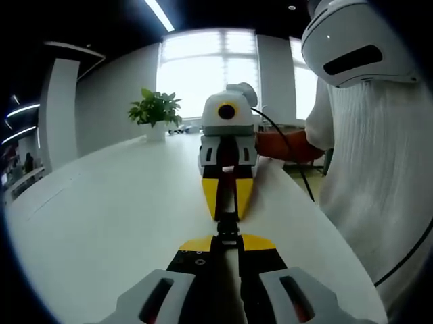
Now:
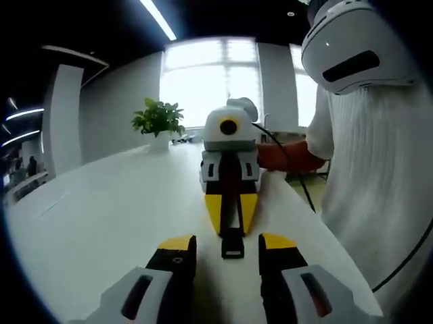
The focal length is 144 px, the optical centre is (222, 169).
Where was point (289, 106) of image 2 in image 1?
[287, 99]
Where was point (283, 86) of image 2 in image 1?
[282, 79]
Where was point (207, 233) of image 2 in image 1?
[203, 218]
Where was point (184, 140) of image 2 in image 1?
[180, 131]
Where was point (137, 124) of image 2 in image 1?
[134, 115]
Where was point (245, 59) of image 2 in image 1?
[244, 50]
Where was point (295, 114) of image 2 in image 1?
[293, 106]
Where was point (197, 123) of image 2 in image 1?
[194, 114]
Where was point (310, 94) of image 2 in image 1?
[309, 88]
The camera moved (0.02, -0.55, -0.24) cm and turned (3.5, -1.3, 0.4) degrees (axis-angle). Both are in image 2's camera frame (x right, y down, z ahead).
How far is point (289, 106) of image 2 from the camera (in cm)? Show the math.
In image 1: (287, 99)
Lens distortion: too large to triangulate
Depth ≈ 212.2 cm
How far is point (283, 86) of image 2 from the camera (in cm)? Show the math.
In image 1: (282, 79)
Lens distortion: too large to triangulate
Depth ≈ 202.9 cm
